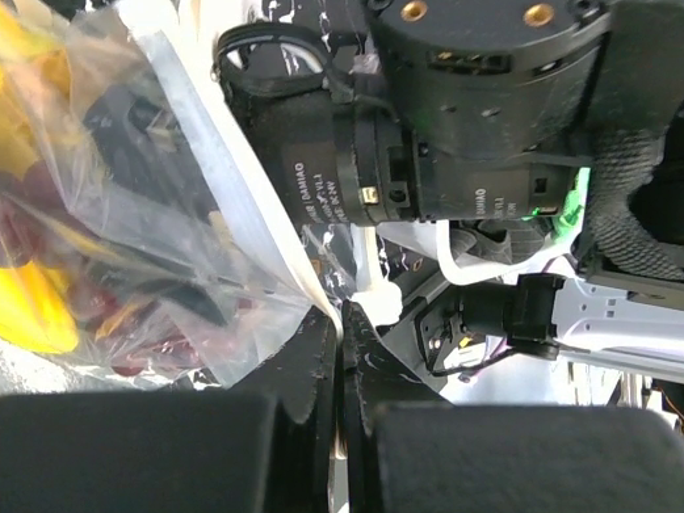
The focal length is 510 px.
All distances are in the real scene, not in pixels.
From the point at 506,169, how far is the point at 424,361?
435mm

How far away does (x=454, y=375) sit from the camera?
0.627 meters

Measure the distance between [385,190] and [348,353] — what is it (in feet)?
0.257

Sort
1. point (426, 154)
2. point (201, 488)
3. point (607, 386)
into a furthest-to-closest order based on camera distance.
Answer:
point (607, 386) > point (426, 154) > point (201, 488)

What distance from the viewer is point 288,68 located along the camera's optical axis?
0.399 metres

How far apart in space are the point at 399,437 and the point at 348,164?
13.6cm

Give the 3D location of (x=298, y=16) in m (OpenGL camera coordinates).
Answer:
(-0.035, 0.195, -0.408)

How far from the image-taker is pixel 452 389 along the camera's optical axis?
0.625 meters

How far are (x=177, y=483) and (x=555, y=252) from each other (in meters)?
0.578

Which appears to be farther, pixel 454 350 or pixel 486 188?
pixel 454 350

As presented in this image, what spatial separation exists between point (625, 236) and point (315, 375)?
4.06 inches

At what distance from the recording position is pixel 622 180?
0.449 ft

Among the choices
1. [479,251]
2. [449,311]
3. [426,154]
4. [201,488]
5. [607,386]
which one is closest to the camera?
[201,488]

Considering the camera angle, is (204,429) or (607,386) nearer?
(204,429)

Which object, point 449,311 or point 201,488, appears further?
point 449,311

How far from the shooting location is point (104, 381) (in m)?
0.311

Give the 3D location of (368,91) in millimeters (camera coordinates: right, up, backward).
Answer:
(8, 52, -159)

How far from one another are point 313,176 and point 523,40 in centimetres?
8.8

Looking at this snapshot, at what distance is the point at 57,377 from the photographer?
0.959ft

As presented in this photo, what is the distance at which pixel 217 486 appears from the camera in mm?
31

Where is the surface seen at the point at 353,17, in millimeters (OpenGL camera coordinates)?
(11, 218, -457)

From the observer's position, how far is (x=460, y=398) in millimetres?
641

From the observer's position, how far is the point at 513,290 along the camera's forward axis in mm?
563
